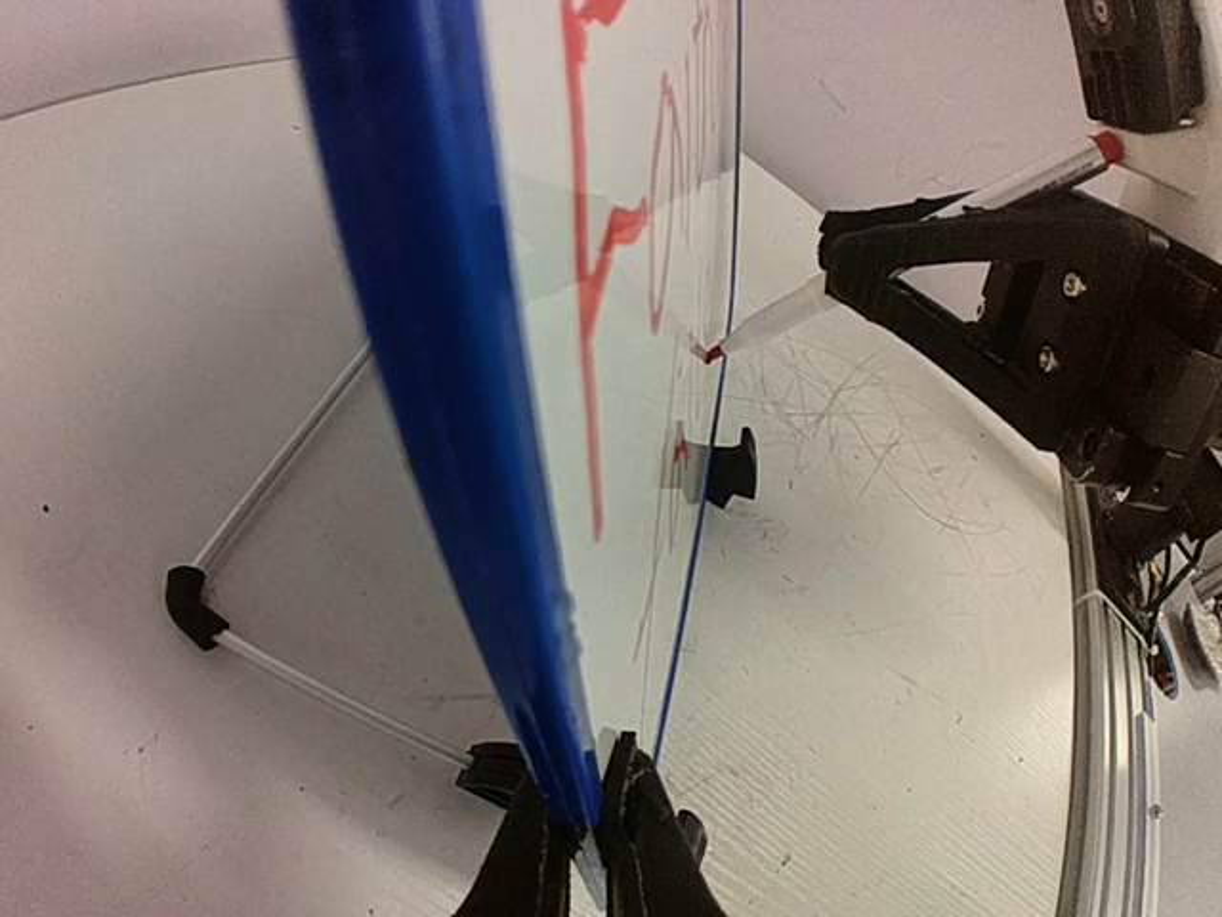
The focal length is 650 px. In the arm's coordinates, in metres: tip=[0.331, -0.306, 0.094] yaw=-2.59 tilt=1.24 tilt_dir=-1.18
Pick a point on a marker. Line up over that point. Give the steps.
Marker: pixel (1089, 157)
Where the gripper would land: (456, 844)
Gap right in the picture: about 0.088 m
Gap up in the picture: about 0.110 m
Picture right, in the arm's axes = (cos(yaw), sin(yaw)) = (cos(-2.59), sin(-2.59)) = (-0.852, -0.524)
Picture up, in the arm's axes = (-sin(yaw), cos(yaw)) = (0.524, -0.852)
Move = gap right * picture right + gap up * picture up = 0.088 * (-0.852, -0.524) + 0.110 * (0.524, -0.852) = (-0.017, -0.140) m
Target = tip + move = (0.331, -0.306) + (-0.017, -0.140) = (0.314, -0.446) m
Distance to move = sqrt((-0.017)^2 + (-0.140)^2) = 0.141 m
Already lined up (within 0.02 m)? 0.141 >= 0.02, so no
